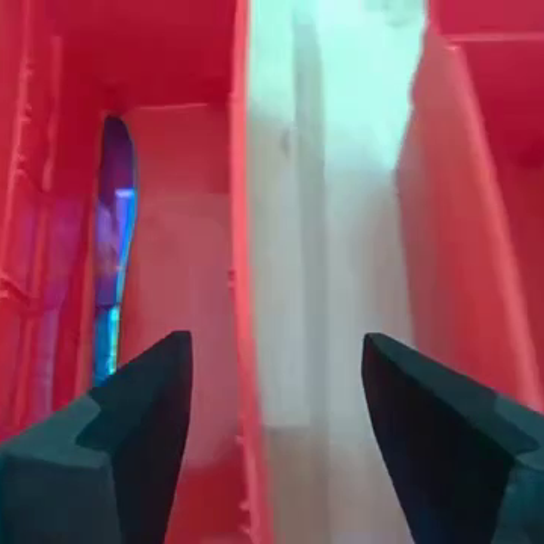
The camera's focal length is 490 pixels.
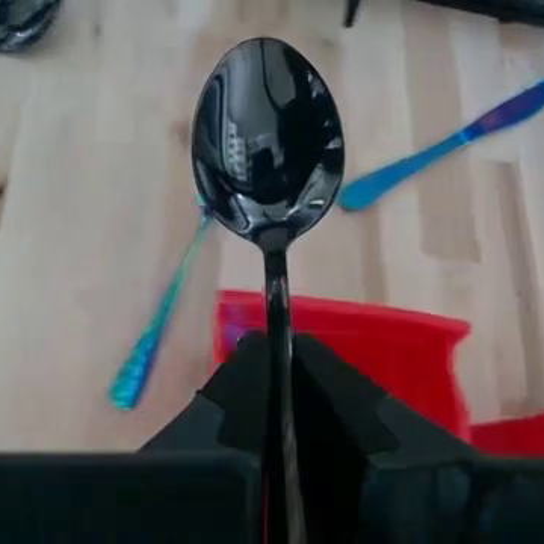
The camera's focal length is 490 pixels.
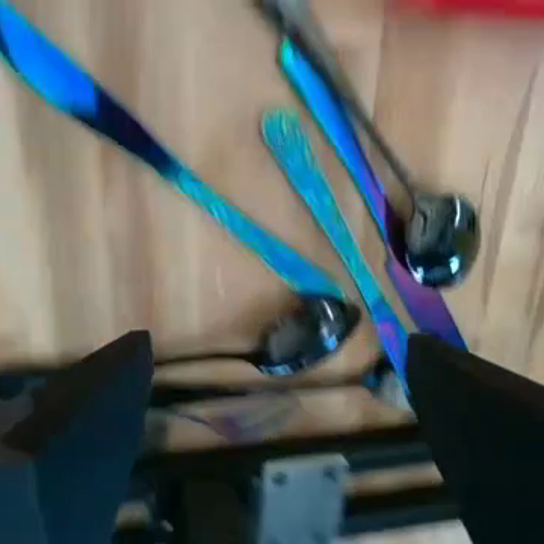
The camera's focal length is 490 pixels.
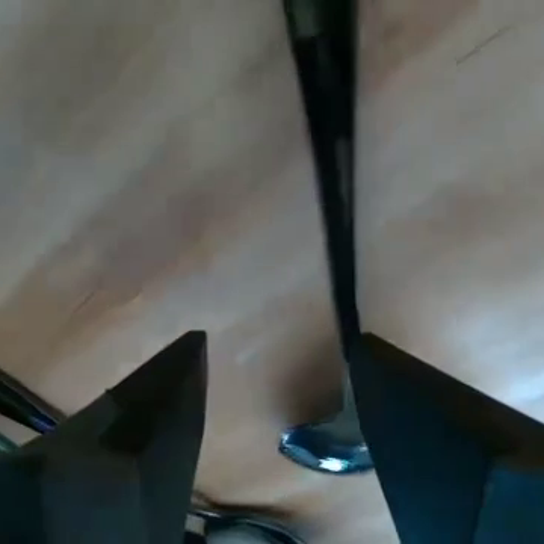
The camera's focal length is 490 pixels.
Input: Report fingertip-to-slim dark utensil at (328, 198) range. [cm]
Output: 3.5
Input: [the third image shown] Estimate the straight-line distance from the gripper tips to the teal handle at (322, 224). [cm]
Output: 15.8
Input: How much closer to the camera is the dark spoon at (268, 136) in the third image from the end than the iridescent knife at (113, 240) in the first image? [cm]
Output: 12.0
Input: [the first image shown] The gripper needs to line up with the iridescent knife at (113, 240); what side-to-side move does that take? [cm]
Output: left by 6.9
